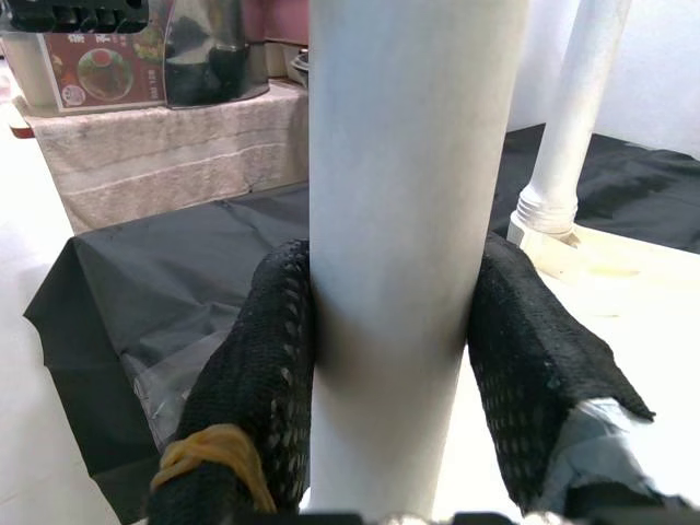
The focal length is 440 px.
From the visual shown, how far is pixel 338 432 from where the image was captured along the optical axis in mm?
90

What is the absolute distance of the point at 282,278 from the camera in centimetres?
8.0

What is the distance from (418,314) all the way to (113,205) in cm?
86.7

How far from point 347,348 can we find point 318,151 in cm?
3.5

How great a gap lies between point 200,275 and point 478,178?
370mm

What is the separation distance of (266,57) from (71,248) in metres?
0.730

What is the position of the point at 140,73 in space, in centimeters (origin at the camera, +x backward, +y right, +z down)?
(-76.5, -36.8, -31.6)

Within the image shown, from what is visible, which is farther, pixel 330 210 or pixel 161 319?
pixel 161 319

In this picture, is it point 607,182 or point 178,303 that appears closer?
point 178,303

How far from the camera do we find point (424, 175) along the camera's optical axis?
6.4 centimetres

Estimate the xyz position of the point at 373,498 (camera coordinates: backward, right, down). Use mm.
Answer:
(-93, 5, 51)

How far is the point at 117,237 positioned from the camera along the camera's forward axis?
17.61 inches

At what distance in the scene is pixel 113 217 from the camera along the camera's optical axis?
81.7 centimetres

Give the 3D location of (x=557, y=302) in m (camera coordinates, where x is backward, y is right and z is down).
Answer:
(-0.071, 0.033, 0.008)

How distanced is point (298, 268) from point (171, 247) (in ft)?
1.293

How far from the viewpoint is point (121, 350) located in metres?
0.317

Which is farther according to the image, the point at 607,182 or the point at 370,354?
the point at 607,182

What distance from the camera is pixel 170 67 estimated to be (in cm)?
79.1

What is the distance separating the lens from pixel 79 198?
76.3cm

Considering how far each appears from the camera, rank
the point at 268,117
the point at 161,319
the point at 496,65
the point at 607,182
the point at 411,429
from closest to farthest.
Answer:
the point at 496,65, the point at 411,429, the point at 161,319, the point at 607,182, the point at 268,117

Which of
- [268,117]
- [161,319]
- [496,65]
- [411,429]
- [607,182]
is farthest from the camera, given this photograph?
[268,117]

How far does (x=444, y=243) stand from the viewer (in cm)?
6.8
